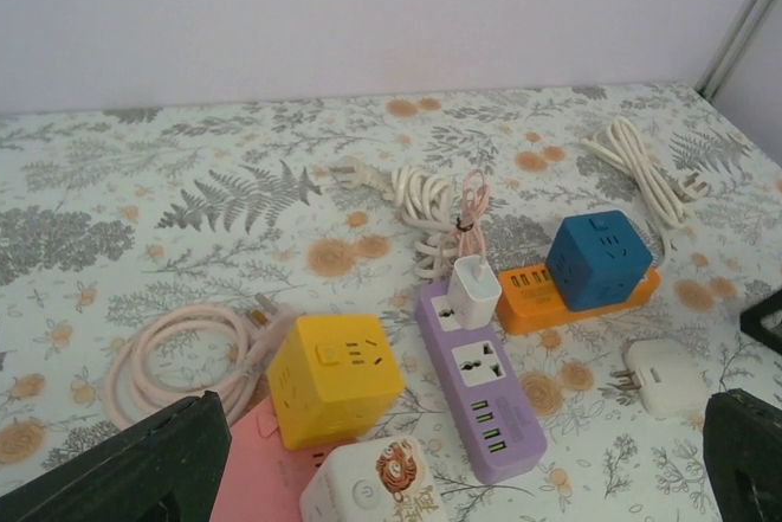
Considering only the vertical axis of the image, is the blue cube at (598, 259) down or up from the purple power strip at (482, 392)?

Up.

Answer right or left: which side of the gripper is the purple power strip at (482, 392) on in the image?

Right.

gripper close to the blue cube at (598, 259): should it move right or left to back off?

Left.

